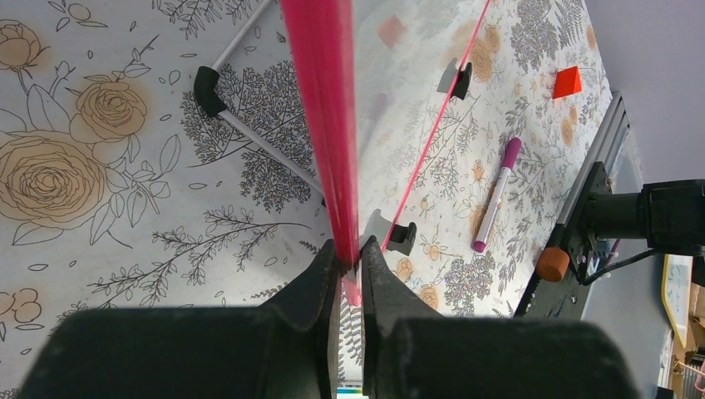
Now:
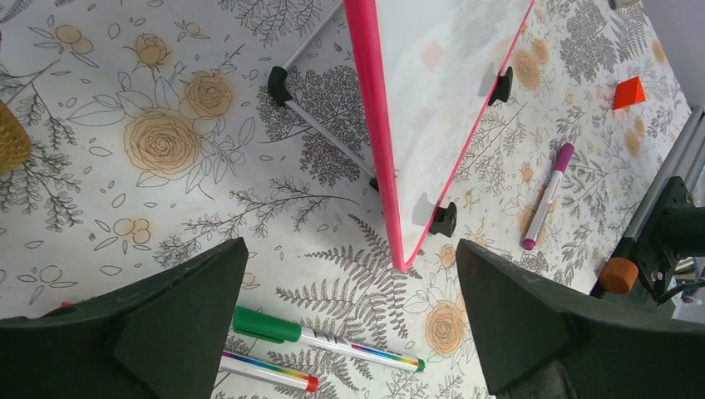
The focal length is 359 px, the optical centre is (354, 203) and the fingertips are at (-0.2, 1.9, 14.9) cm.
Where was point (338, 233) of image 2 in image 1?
[289, 264]
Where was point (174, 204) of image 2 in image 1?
[74, 262]
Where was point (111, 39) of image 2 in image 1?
out of view
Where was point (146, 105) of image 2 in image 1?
[16, 129]
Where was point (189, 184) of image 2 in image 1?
[94, 232]
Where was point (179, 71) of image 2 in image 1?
[65, 76]
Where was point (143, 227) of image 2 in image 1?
[29, 299]
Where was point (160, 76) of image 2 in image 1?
[33, 84]
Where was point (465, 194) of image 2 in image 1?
[420, 201]
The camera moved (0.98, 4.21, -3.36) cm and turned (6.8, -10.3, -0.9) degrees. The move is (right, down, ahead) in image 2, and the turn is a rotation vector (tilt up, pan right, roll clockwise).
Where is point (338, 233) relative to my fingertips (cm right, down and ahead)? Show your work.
Same point in image 1: (289, 264)
Lens distortion: small
Without the rotation = (289, 264) rotated by (-6.8, 10.3, 0.9) degrees = (352, 307)
Disparity in y = 307 - 233 = 74 px
Pixels from centre = 307 - 203 = 104 px
Depth = (focal length × move down - pixels from centre × move ahead) / disparity = (359 × 4.21 - 104 × (-3.36)) / 74 = (1511.39 - (-349.44)) / 74 = 1860.83 / 74 = 25.1 cm
Right of the camera = (x - centre x) × depth / focal length = (338 - 354) × 25.1 / 359 = -1.1 cm
Down from the camera = (y - centre y) × depth / focal length = (233 - 203) × 25.1 / 359 = 2.1 cm
Offset = (right, down, depth) - fingertips = (-1.1, 2.1, 25.1) - (-0.2, 1.9, 14.9) = (-0.9, 0.2, 10.2) cm
Is that point where the fingertips would close? no
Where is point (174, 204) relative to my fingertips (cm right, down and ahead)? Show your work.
Same point in image 1: (74, 262)
Lens distortion: small
Without the rotation = (74, 262) rotated by (-6.8, 10.3, 0.9) degrees = (160, 294)
Disparity in y = 294 - 204 = 90 px
Pixels from centre = 294 - 203 = 91 px
Depth = (focal length × move down - pixels from centre × move ahead) / disparity = (359 × 4.21 - 91 × (-3.36)) / 90 = (1511.39 - (-305.76)) / 90 = 1817.15 / 90 = 20.2 cm
Right of the camera = (x - centre x) × depth / focal length = (174 - 354) × 20.2 / 359 = -10.1 cm
Down from the camera = (y - centre y) × depth / focal length = (204 - 203) × 20.2 / 359 = 0.1 cm
Offset = (right, down, depth) - fingertips = (-10.1, 0.1, 20.2) - (-0.2, 1.9, 14.9) = (-9.9, -1.8, 5.3) cm
Is that point where the fingertips would close? no
